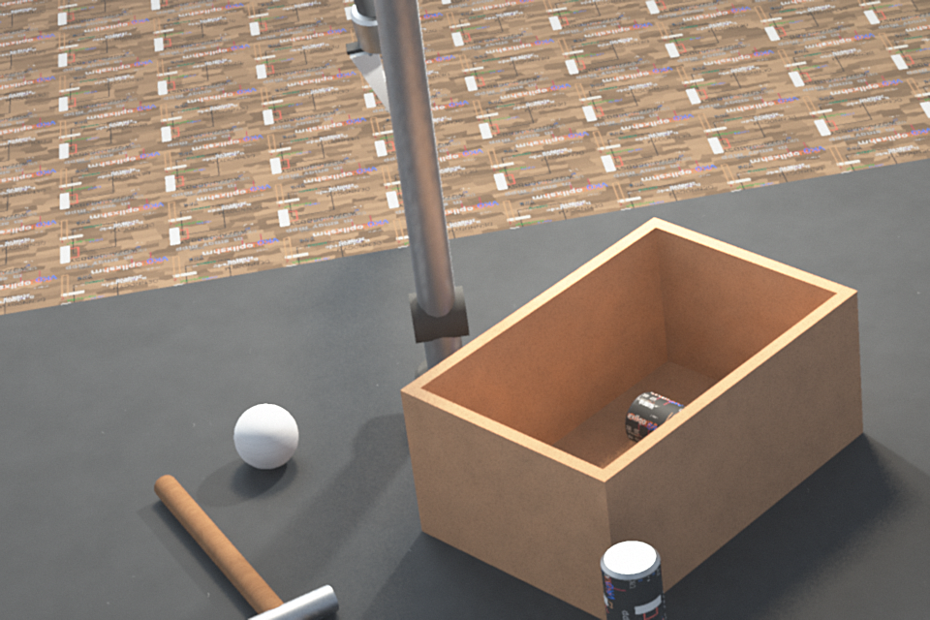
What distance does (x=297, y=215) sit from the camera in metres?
4.851

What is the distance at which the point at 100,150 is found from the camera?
5.152 meters

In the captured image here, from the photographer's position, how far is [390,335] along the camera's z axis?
2958 mm

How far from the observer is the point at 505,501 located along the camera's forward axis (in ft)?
8.273

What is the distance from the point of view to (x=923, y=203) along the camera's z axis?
306.4 cm

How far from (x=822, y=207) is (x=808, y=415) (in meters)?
0.522

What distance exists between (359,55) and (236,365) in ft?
1.357

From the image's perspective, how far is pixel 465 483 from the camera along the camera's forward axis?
255.5 centimetres

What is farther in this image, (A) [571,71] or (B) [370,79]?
(A) [571,71]

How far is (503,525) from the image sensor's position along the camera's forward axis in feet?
8.343

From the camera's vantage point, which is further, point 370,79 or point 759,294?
point 370,79

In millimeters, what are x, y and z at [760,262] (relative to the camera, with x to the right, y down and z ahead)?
(298, -48, 2678)

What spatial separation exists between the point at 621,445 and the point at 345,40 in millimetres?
2822

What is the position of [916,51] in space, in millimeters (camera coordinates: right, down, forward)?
(867, -495, 5109)

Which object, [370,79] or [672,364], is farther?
[370,79]

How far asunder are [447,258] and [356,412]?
8.82 inches

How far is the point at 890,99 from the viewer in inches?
195.39
